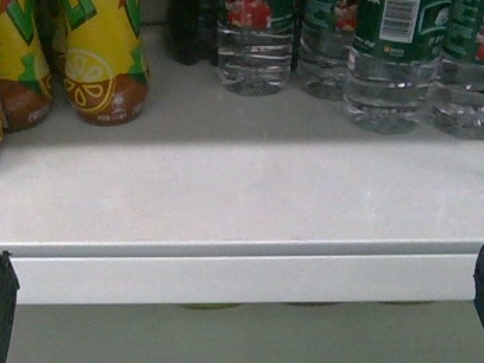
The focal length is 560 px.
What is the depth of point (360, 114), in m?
0.429
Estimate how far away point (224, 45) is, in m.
0.475
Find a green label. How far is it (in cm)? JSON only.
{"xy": [404, 15], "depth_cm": 37.7}
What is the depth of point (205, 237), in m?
0.324
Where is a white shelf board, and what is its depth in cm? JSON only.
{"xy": [221, 196], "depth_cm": 35.9}
